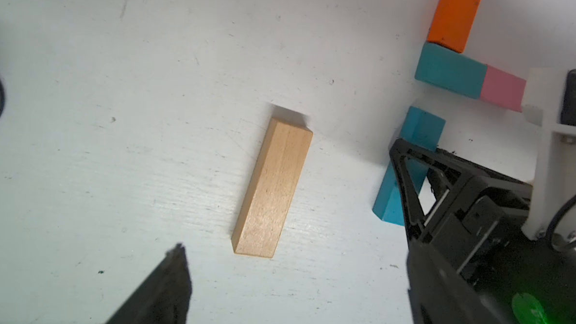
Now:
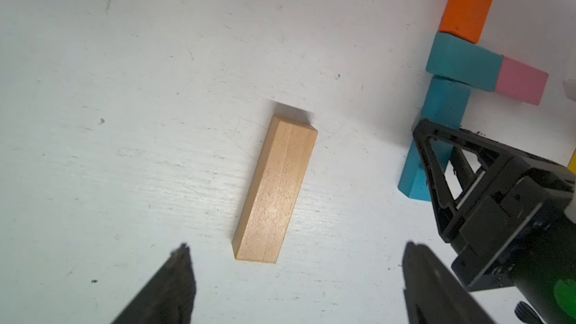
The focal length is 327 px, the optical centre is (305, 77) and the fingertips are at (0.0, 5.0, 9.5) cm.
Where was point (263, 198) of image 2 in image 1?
[261, 195]
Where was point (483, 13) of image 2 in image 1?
[467, 25]
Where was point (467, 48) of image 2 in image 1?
[453, 58]
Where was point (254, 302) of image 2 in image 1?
[251, 298]
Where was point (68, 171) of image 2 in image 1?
[81, 166]
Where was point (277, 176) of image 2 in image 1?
[274, 174]
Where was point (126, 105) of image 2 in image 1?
[135, 105]
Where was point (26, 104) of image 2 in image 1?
[45, 102]
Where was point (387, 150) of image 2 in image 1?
[379, 152]
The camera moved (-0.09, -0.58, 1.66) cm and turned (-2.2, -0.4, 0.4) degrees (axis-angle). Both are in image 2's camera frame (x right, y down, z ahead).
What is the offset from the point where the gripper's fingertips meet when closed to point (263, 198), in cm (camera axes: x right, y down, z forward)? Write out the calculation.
Match in image 1: (261, 195)
Lens distortion: small
Corrected for the turn = (261, 195) rotated by (2.2, 0.4, -0.4) degrees = (265, 181)
Parallax in y = 181 - 198 = -17 px
Pixels from centre = 181 - 77 = 104 px
Depth = (focal length * move down - pixels from centre * move ahead) / parallax = (327 * (-0.58) - 104 * 1.66) / (-17) = (-189.66 - 172.64) / (-17) = -362.3 / (-17) = 21.3 cm
Right of the camera ~ -2.7 cm
Down from the camera ~ 7.5 cm
From the fingertips = (right, down, depth) - fingertips = (-2.7, 7.5, 21.3) - (0.0, 5.0, 9.5) = (-2.7, 2.5, 11.8) cm
If I closed now, would that point be between the fingertips? no
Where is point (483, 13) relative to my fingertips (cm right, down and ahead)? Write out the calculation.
Match in image 1: (467, 25)
Lens distortion: small
Corrected for the turn = (467, 25) rotated by (2.2, 0.4, -0.4) degrees = (471, 11)
Parallax in x = 471 - 483 = -12 px
Pixels from centre = 471 - 305 = 166 px
Depth = (focal length * move right - pixels from centre * move ahead) / parallax = (327 * (-0.09) - 166 * 1.66) / (-12) = (-29.43 - 275.56) / (-12) = -304.99 / (-12) = 25.4 cm
Right of the camera ~ 13.9 cm
Down from the camera ~ -4.6 cm
From the fingertips = (right, down, depth) - fingertips = (13.9, -4.6, 25.4) - (0.0, 5.0, 9.5) = (13.9, -9.6, 15.9) cm
If I closed now, would that point be between the fingertips? no
